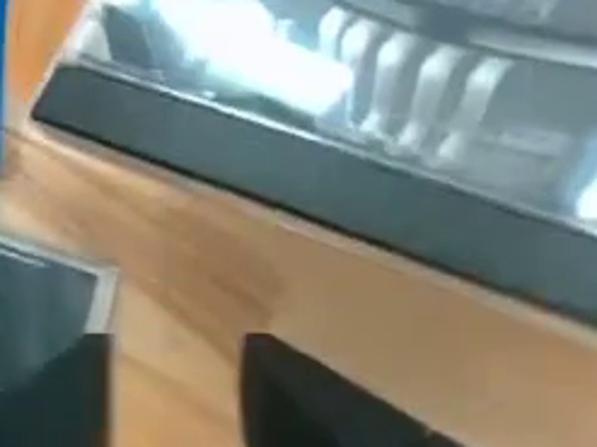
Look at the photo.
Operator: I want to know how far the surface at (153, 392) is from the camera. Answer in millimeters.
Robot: 215 millimeters
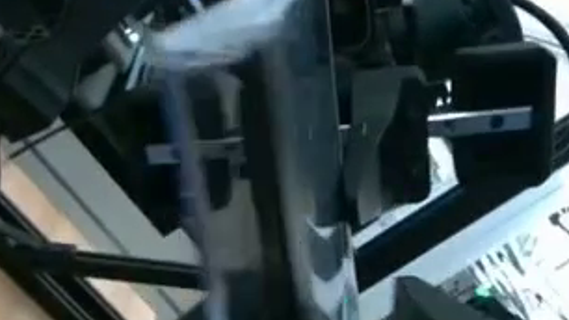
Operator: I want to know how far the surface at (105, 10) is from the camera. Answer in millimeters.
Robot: 508 millimeters
